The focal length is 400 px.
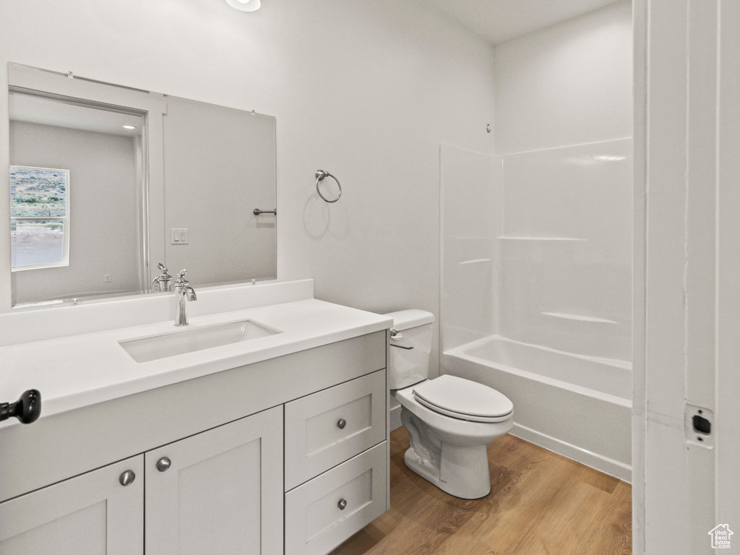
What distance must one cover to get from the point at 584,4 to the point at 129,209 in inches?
109

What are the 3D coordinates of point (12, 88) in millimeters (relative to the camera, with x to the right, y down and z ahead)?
(-1060, -561, 1180)

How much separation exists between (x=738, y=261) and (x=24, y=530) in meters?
1.24

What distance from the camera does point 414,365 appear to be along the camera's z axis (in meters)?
2.13

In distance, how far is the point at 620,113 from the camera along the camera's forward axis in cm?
240

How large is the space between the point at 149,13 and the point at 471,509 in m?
2.31

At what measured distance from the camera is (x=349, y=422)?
1371 mm

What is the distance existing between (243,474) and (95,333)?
68cm

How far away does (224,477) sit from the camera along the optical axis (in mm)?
1059

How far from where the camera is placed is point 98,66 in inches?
51.9

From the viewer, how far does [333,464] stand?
132 centimetres

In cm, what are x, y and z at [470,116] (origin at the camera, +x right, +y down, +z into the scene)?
(70, -112, 276)

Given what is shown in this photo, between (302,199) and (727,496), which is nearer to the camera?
(727,496)

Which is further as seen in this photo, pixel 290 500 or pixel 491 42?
pixel 491 42

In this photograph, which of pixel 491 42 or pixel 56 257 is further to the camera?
pixel 491 42

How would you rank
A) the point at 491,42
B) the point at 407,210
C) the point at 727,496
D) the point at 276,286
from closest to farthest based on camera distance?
the point at 727,496 → the point at 276,286 → the point at 407,210 → the point at 491,42

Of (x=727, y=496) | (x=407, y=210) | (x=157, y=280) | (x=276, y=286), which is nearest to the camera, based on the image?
(x=727, y=496)

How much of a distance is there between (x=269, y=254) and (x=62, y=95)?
87 cm

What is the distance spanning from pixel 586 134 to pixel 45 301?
291 centimetres

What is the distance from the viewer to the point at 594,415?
2.03 meters

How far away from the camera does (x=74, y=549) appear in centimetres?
84

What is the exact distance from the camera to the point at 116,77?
1352mm

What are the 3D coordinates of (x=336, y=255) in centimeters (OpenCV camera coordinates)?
(-17, -11, 203)
